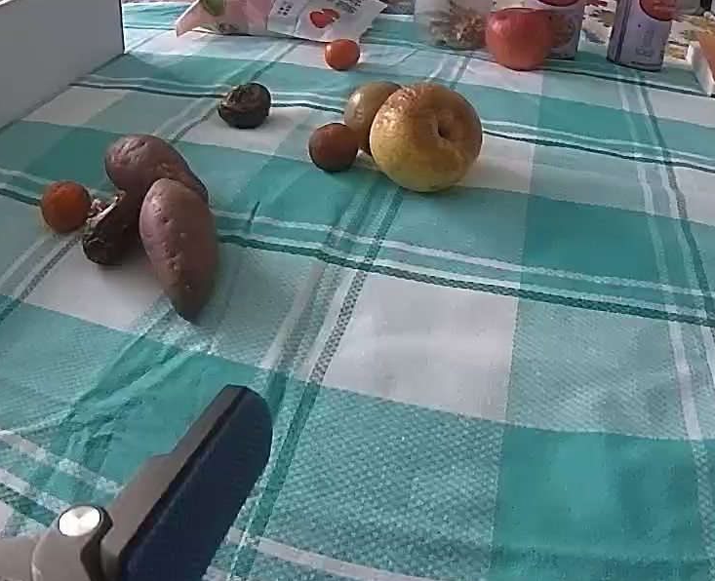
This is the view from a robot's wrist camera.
Which has the larger depth value, the spot at pixel 265,68 or the spot at pixel 662,425? -> spot at pixel 265,68
How far is the spot at pixel 403,430 from me, looking through this camera, in m? -> 0.22
From the spot at pixel 575,297, how far is the spot at pixel 507,387, in m? -> 0.07
The spot at pixel 213,510 or the spot at pixel 507,387, which one's closer? -> spot at pixel 213,510
Give me the range from the camera to the spot at pixel 64,133. In m, please. -> 0.42
what depth is the spot at pixel 575,297 at
In m, please. -> 0.27
